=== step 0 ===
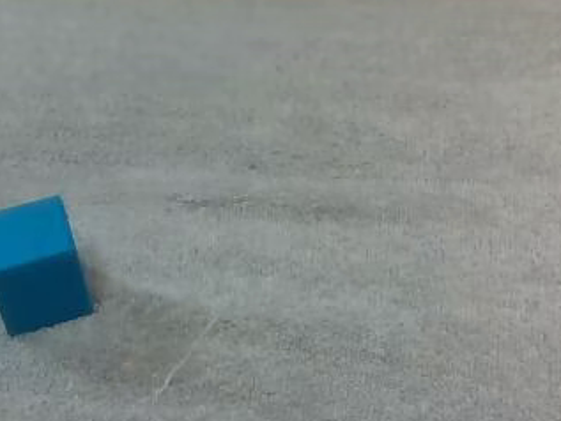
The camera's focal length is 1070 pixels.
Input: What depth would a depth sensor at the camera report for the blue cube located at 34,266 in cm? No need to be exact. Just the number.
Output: 46
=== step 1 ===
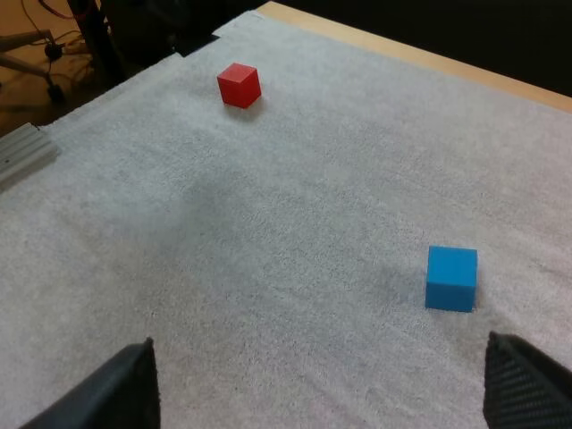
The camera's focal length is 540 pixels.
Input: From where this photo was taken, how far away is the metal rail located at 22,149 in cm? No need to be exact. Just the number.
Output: 69
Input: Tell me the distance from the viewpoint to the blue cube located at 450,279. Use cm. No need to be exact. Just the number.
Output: 46
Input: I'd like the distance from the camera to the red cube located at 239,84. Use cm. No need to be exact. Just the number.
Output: 70
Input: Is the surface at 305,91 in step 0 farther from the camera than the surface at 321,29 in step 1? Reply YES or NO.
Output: NO
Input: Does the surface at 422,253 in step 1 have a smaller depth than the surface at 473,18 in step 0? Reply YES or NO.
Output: YES
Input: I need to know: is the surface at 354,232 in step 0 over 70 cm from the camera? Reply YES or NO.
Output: NO
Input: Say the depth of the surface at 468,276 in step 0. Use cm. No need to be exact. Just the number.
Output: 48
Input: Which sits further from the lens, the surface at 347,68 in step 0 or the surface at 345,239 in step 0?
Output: surface at 347,68 in step 0
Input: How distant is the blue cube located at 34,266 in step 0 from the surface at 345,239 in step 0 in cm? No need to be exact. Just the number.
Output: 15
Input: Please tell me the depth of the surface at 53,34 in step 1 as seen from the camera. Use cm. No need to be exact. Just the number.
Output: 252
